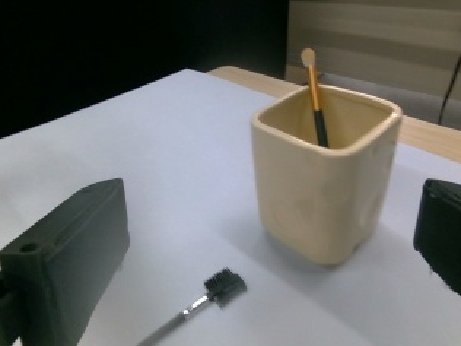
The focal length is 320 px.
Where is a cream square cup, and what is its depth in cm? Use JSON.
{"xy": [320, 184], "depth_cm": 19.1}
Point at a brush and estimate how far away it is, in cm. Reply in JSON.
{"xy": [225, 285], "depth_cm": 24.0}
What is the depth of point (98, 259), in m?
0.072
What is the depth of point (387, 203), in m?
0.292
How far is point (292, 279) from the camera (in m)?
0.240
